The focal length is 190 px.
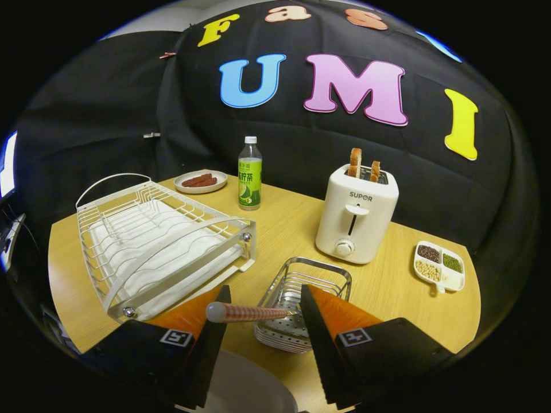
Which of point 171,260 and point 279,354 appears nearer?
point 279,354

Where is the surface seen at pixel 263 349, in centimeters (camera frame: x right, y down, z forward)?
(-1.2, 18.7, 15.5)

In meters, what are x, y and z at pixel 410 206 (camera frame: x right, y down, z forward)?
(0.462, -0.005, 0.525)

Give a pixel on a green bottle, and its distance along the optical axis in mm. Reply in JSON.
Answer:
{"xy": [250, 175], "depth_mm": 423}

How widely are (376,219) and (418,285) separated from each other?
186 mm

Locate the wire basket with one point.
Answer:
(319, 274)

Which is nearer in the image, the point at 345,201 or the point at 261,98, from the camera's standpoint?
the point at 345,201

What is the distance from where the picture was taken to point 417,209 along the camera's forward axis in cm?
51.5

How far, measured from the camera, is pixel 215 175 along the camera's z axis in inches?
25.78

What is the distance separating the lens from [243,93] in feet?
1.975

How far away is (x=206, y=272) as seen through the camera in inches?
9.87

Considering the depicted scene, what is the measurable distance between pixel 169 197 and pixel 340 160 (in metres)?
0.553

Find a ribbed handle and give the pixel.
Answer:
(248, 313)

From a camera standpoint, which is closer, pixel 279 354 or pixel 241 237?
pixel 279 354

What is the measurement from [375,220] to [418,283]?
0.187m

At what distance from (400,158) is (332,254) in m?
0.436

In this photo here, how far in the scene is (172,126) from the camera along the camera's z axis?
787 millimetres

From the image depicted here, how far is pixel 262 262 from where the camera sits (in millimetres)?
312

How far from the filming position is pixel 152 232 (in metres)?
0.345

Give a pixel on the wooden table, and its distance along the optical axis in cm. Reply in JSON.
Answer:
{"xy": [403, 287], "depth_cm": 25.0}

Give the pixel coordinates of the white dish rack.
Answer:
[156, 244]

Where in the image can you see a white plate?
(248,384)

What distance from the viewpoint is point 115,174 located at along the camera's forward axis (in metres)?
0.677
